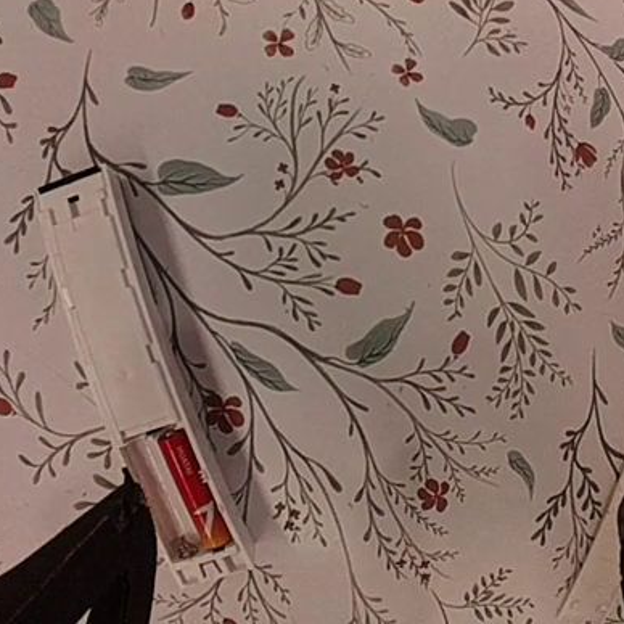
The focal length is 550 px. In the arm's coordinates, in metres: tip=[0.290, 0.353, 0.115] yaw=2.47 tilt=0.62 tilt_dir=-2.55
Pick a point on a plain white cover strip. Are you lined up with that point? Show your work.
Plain white cover strip: at (592, 595)
Spot straight below the gripper: (326, 417)
Offset right in the image ≈ 0.119 m
Offset up in the image ≈ -0.102 m
Image right, in the arm's axes = (cos(yaw), sin(yaw)) = (cos(2.47), sin(2.47)) = (-0.783, 0.622)
Image up, in the arm's axes = (-sin(yaw), cos(yaw)) = (-0.622, -0.783)
Move = offset right × image right + offset up × image up = 0.119 × (-0.783, 0.622) + (-0.102) × (-0.622, -0.783) = (-0.030, 0.154) m
New position = tip + move = (0.290, 0.353) + (-0.030, 0.154) = (0.260, 0.507) m
Distance to move = √((-0.030)² + 0.154²) = 0.157 m
Lined up (within 0.02 m)? 0.157 ≥ 0.02, so no
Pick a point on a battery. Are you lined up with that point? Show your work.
Battery: at (174, 443)
Spot straight below the gripper: (326, 417)
Offset right in the image ≈ -0.054 m
Offset up in the image ≈ -0.005 m
Image right, in the arm's axes = (cos(yaw), sin(yaw)) = (cos(2.47), sin(2.47)) = (-0.783, 0.622)
Image up, in the arm's axes = (-sin(yaw), cos(yaw)) = (-0.622, -0.783)
Move = offset right × image right + offset up × image up = -0.054 × (-0.783, 0.622) + (-0.005) × (-0.622, -0.783) = (0.045, -0.030) m
New position = tip + move = (0.290, 0.353) + (0.045, -0.030) = (0.335, 0.323) m
Distance to move = √(0.045² + (-0.030)²) = 0.054 m
Lined up (within 0.02 m)? 0.054 ≥ 0.02, so no
